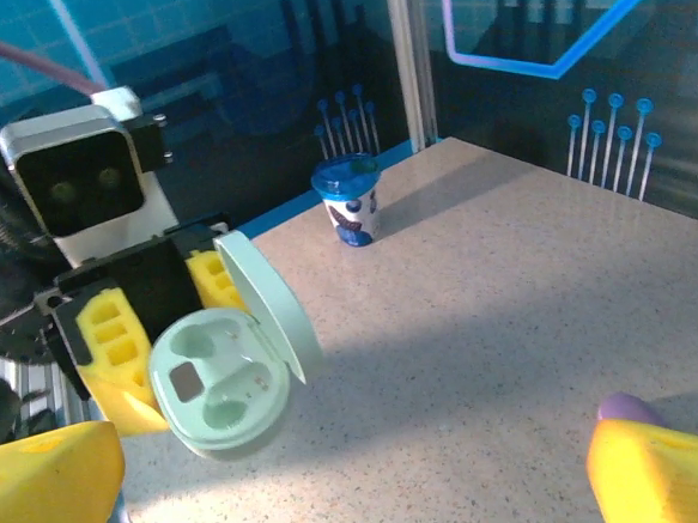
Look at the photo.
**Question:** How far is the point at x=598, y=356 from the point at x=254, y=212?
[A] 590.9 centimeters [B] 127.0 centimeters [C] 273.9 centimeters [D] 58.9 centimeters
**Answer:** [D]

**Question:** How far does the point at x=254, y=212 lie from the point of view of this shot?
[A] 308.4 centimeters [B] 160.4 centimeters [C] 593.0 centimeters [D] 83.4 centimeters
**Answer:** [D]

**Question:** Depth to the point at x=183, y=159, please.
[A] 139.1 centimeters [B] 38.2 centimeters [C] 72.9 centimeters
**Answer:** [C]

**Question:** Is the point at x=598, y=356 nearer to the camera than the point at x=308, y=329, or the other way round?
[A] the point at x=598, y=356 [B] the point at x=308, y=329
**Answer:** [B]

